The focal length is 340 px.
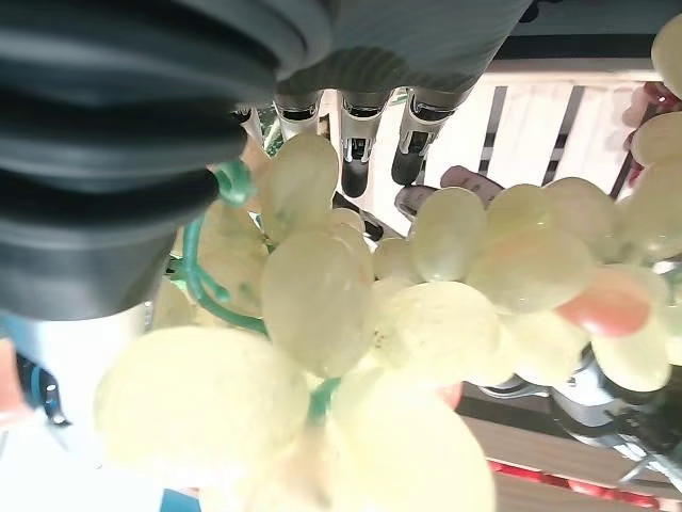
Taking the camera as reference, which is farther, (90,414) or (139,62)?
(90,414)

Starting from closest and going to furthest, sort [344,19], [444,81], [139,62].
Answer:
[139,62] < [344,19] < [444,81]

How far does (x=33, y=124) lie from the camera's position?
44mm

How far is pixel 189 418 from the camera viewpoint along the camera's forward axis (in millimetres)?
68

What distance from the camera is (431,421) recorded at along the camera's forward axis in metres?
0.076

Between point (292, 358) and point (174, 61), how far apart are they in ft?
0.213

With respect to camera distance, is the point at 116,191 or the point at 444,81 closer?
the point at 116,191

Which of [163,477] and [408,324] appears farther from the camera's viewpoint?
[408,324]

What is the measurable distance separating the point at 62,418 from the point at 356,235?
77mm

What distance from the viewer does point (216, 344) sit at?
7.7cm

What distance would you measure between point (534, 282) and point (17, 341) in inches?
4.80

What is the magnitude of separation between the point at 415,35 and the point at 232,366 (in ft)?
0.287

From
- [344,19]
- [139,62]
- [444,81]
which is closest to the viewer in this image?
[139,62]

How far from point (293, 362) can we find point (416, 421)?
0.105 ft

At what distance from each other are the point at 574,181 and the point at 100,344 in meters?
0.149

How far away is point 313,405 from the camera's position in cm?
8.7

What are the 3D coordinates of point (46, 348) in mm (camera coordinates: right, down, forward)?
(-49, 14, 61)

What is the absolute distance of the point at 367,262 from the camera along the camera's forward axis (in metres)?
0.086

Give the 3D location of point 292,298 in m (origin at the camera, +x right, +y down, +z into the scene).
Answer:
(-0.007, 0.007, 0.083)

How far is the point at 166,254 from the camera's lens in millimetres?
64

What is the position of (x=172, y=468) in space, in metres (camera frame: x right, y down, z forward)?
(-0.027, 0.037, 0.062)

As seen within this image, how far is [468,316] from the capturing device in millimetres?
81

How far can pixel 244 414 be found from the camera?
7.4 centimetres
